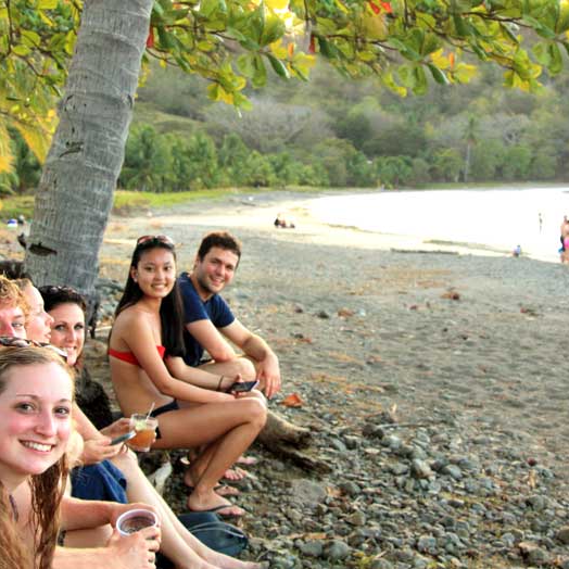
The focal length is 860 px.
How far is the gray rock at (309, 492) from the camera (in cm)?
416.0
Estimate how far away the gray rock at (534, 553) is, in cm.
371.1
